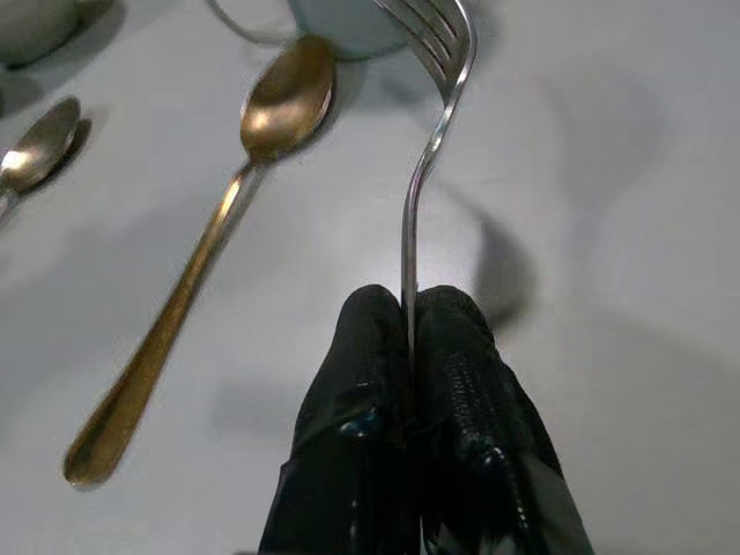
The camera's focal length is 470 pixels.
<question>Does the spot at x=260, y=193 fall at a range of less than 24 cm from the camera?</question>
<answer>yes</answer>
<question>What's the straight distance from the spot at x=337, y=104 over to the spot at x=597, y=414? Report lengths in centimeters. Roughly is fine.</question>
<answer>Somewhere around 15 cm.</answer>
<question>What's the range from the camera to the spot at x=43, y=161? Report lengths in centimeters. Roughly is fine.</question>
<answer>Somewhere near 24 cm.</answer>
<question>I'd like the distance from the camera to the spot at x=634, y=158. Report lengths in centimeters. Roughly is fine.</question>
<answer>I'd say 14 cm.</answer>
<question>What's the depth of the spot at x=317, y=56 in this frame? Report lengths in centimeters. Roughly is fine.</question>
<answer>It's about 20 cm away.</answer>
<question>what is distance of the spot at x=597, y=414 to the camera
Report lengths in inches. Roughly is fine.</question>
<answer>I'd say 4 in.</answer>
